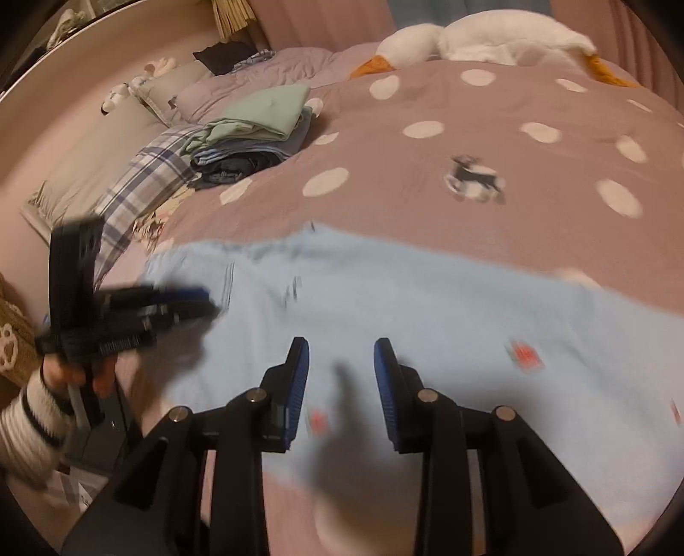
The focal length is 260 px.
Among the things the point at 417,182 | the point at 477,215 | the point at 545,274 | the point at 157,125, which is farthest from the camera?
the point at 157,125

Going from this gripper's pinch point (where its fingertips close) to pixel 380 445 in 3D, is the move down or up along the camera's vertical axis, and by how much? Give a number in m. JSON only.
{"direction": "down", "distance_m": 0.062}

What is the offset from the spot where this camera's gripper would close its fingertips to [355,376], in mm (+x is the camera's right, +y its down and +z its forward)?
(7, 28, 36)

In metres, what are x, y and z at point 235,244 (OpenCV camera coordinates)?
(-0.139, -0.045, 0.317)

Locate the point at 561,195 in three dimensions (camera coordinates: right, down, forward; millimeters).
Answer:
(232, -90, 196)

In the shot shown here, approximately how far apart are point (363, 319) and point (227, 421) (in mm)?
135

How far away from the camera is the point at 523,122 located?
0.290 metres

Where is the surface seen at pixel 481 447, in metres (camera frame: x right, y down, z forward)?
(0.045, 0.055, 0.063)

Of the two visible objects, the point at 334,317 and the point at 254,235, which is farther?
the point at 254,235

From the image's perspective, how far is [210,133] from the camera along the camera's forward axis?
413 millimetres

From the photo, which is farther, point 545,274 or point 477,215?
point 477,215

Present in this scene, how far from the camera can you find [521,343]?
0.137 meters

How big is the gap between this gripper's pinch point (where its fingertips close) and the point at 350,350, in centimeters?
5.1

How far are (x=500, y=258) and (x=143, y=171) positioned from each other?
0.887 meters

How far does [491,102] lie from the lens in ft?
1.051

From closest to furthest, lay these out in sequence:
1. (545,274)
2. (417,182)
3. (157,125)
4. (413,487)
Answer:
(413,487)
(545,274)
(417,182)
(157,125)

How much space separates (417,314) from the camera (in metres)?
0.176

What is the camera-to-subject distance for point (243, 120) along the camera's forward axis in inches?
15.15

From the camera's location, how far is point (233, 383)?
0.631 ft

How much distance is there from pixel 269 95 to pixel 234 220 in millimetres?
288

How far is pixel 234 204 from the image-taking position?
416 millimetres

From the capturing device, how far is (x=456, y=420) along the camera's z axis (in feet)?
0.212

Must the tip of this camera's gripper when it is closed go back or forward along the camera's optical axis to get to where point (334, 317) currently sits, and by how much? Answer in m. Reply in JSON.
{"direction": "forward", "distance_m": 0.071}

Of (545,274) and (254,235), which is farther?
(254,235)

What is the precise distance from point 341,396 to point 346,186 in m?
0.258

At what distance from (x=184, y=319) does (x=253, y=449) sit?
0.662 ft

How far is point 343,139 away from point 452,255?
34.1 cm
